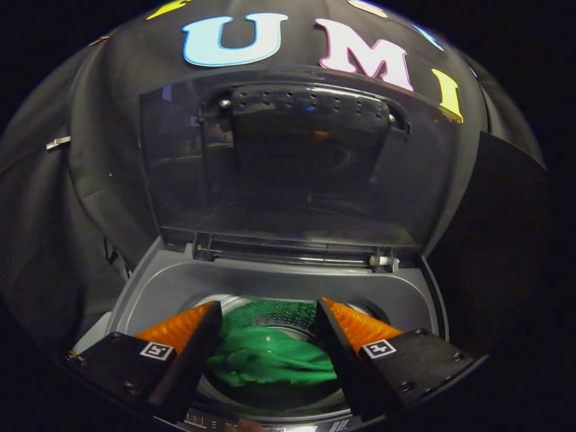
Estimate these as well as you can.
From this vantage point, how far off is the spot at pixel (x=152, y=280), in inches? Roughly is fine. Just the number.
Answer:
7
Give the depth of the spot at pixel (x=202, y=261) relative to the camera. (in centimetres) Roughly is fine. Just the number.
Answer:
22
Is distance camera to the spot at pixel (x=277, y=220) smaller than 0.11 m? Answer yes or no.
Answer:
No
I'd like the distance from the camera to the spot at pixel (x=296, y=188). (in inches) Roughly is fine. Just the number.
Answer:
8
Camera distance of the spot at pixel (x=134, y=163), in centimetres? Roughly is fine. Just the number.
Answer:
48
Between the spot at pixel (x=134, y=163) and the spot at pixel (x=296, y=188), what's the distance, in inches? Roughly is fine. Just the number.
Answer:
24
